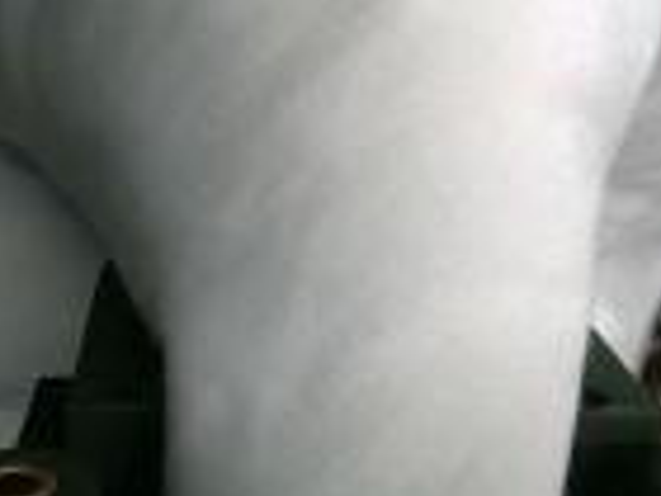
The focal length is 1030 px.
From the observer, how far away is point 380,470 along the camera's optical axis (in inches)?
2.89

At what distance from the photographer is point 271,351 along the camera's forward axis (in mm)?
77

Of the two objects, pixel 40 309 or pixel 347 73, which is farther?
pixel 40 309

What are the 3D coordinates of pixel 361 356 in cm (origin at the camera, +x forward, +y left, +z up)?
(7.5, -0.2, -0.8)

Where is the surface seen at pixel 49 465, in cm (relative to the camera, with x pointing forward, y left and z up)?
(7.6, 2.1, -1.7)

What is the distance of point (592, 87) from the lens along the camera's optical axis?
0.08 metres

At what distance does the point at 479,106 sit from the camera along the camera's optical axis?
0.08 meters

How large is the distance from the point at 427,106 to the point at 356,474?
0.03m

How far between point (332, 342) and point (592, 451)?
0.02 m

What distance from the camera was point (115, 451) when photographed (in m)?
0.08

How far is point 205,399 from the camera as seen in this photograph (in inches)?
3.05

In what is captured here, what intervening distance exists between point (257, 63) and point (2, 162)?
6.8 cm

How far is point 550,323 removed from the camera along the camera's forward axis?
0.251 feet

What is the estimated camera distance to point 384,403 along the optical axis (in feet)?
0.24

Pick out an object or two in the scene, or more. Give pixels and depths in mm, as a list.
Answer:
- white cloth (361,167): 78 mm

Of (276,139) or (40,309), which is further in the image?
(40,309)
